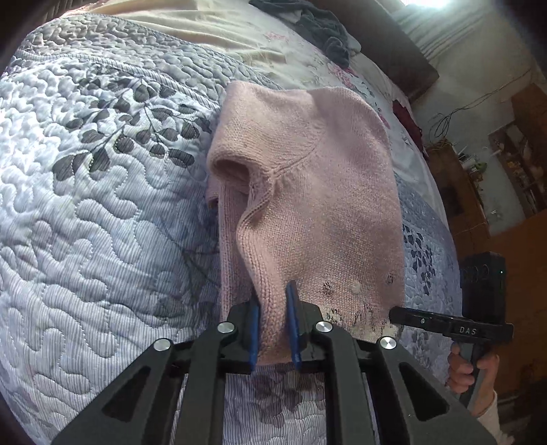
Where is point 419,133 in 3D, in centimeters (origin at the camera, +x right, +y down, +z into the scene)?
(97.1, -66.1, 102.8)

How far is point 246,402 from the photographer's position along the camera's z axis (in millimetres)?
123

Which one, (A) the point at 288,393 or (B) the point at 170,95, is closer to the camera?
(A) the point at 288,393

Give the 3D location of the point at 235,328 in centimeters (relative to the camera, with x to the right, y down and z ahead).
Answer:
(-1.5, 3.8, 7.6)

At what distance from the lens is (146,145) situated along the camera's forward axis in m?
0.148

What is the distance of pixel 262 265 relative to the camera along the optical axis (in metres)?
0.112

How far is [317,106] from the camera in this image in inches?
8.31

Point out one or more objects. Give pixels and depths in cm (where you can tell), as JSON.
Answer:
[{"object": "grey quilted bedspread", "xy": [102, 212], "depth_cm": 11.1}, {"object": "dark garment", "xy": [321, 30]}, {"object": "pink knit sweater", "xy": [307, 178], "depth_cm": 16.4}]

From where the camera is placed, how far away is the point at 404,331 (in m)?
0.276

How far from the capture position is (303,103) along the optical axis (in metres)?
0.203

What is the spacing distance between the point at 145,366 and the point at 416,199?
0.699 m

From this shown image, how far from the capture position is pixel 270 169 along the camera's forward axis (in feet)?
0.462

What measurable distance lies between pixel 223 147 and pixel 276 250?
74 millimetres

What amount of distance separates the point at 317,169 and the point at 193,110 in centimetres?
15.4

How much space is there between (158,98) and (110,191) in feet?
0.417

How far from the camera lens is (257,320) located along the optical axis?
0.282 ft

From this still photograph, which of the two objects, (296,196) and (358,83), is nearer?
(296,196)

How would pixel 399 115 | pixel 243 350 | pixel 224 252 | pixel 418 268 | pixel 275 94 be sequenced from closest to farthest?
pixel 243 350 → pixel 224 252 → pixel 275 94 → pixel 418 268 → pixel 399 115
